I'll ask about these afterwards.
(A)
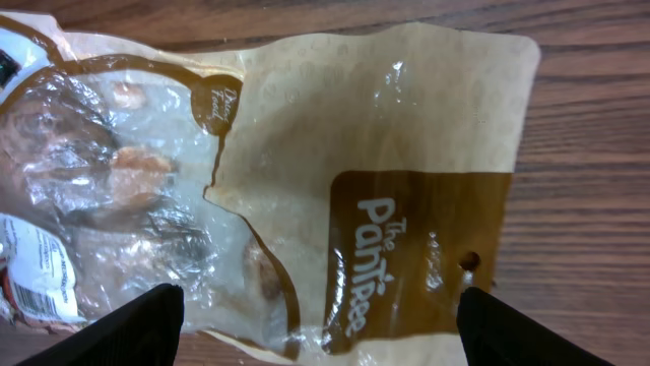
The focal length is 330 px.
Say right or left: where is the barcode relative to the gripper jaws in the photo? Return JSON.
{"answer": "left"}
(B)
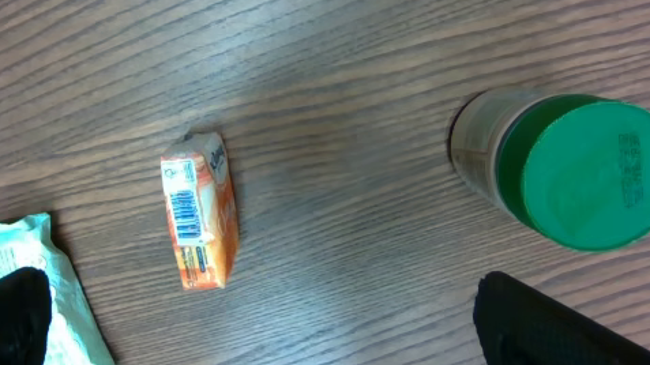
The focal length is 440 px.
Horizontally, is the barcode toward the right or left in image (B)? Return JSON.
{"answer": "left"}
